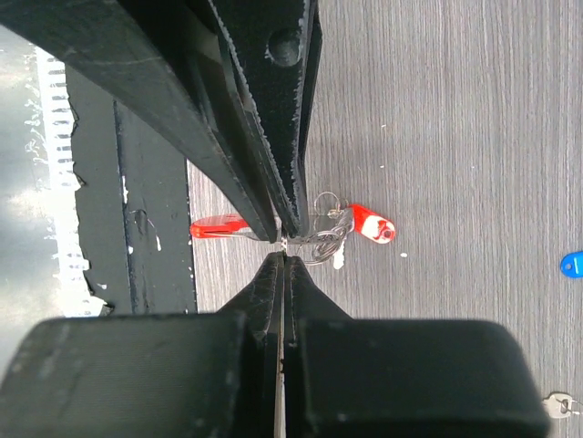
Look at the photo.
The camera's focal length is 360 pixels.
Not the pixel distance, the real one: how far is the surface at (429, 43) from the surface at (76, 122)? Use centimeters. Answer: 31.4
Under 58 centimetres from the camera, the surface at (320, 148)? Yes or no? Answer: yes
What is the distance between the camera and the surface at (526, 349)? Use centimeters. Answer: 31.9
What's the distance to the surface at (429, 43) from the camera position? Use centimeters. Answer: 29.7
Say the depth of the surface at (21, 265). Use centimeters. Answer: 33.4
